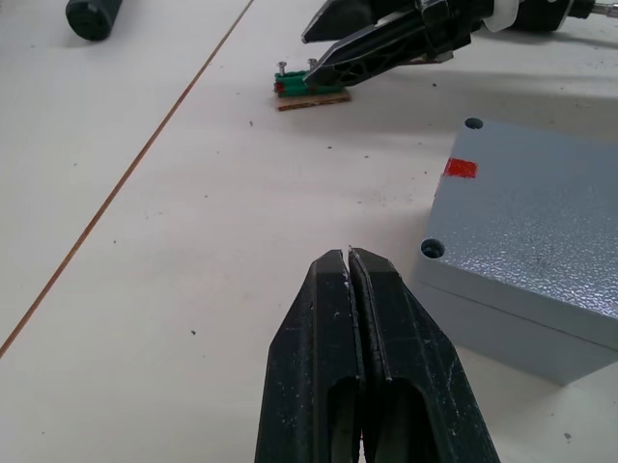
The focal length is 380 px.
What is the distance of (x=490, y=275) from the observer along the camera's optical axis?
121mm

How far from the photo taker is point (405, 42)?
0.209 metres

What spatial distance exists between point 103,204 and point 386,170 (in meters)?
0.172

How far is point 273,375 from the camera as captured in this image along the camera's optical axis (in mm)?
61

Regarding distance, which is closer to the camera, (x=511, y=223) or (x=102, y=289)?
(x=511, y=223)

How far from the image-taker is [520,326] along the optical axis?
13.3 centimetres

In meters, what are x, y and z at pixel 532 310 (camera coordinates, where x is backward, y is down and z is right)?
(-0.123, 0.026, 0.072)

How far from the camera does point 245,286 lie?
19.0 centimetres

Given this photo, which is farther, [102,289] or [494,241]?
[102,289]

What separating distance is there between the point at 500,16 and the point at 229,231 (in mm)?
188

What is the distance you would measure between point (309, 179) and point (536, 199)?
124 mm

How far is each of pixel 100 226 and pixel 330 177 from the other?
13.8 cm

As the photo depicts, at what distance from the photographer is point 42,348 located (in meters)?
0.181

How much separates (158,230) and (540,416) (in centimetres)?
20.2

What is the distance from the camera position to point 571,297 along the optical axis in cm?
11.3

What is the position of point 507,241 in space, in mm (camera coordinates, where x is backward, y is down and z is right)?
(-127, 4, 66)

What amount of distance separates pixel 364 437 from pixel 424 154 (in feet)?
0.633

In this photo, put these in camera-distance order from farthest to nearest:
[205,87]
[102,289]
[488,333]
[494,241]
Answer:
[205,87], [102,289], [488,333], [494,241]

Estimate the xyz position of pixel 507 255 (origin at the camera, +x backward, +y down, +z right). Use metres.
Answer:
(-0.124, 0.008, 0.065)

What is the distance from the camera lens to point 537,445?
141 mm

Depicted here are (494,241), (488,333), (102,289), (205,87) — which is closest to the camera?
(494,241)

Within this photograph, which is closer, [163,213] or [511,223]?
[511,223]

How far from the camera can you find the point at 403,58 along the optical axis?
0.218 metres
